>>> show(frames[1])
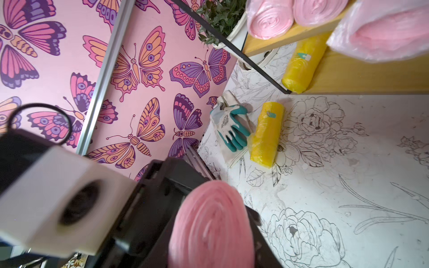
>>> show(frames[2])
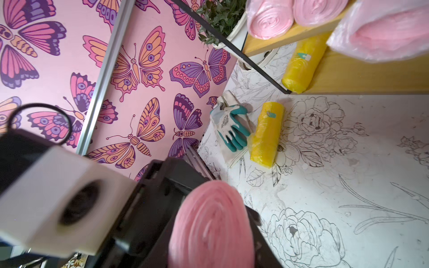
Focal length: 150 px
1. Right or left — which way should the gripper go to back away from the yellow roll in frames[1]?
Left.
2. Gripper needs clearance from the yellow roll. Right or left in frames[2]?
Left.
